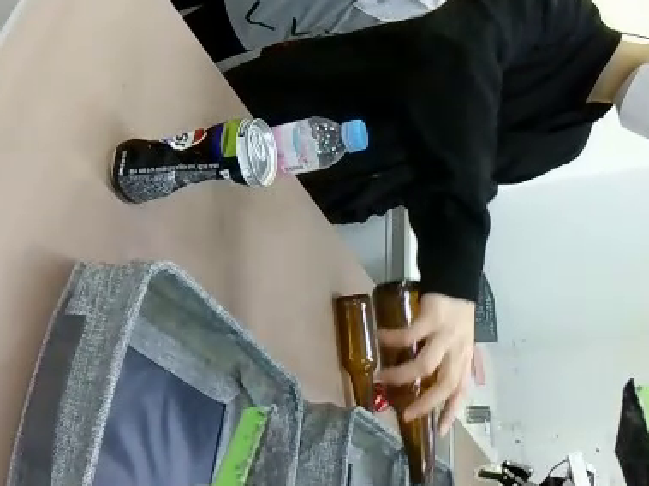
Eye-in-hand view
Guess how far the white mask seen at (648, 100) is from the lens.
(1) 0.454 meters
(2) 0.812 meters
2
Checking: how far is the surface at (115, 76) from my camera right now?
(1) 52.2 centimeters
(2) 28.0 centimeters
1
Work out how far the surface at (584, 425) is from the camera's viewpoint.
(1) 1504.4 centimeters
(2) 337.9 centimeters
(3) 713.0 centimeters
2
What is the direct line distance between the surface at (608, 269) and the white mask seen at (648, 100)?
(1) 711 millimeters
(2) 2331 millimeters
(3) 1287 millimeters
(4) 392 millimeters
2
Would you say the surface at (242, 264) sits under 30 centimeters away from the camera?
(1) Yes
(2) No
2
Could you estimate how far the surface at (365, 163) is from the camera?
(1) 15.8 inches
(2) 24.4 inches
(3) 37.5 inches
3
